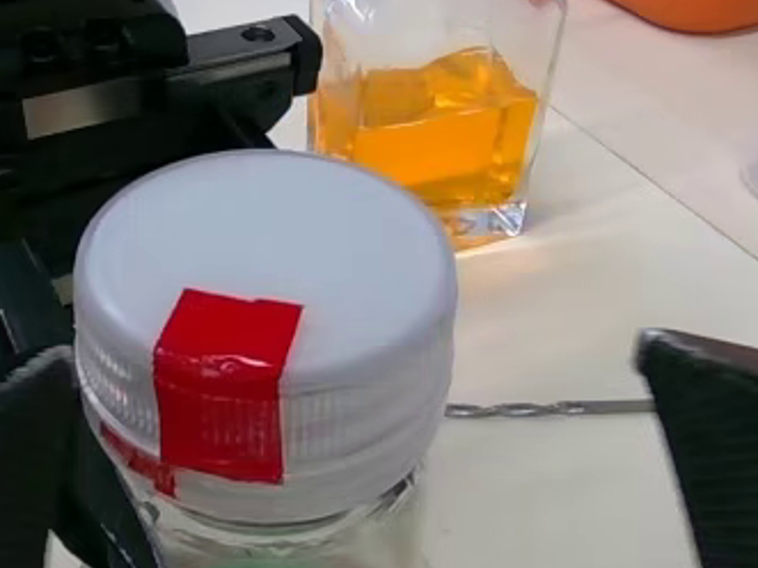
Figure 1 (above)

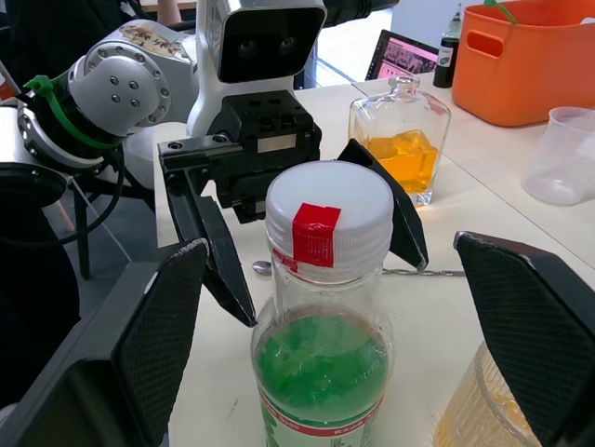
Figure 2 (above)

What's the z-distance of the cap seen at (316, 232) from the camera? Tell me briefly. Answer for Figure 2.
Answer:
I'd estimate 0.08 m.
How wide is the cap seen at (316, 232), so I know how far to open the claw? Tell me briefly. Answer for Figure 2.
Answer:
Best guess: 0.03 m.
